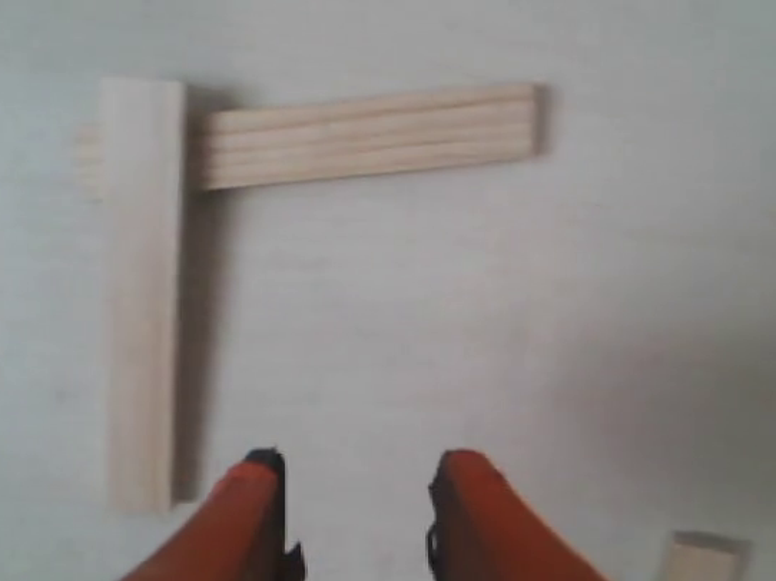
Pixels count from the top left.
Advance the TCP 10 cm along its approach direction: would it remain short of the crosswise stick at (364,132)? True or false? false
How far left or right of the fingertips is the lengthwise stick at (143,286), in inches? left: 2.1 in
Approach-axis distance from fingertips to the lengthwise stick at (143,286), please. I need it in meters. 0.060 m
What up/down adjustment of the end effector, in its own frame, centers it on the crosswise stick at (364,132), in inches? up: 2.1 in
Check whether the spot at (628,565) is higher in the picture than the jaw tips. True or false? false
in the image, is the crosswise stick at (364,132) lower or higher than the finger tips higher
